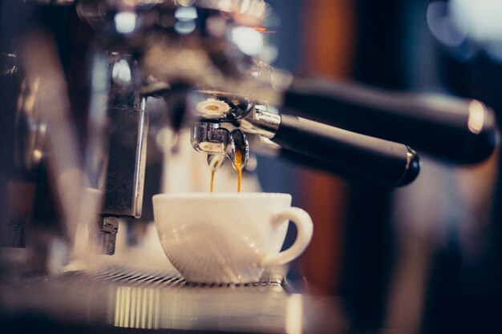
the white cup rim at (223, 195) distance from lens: 513 millimeters
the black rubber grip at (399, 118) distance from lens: 505 millimeters
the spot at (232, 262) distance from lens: 513 millimeters
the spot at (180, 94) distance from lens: 489 millimeters
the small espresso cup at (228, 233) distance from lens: 511 millimeters
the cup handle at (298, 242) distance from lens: 510 millimeters
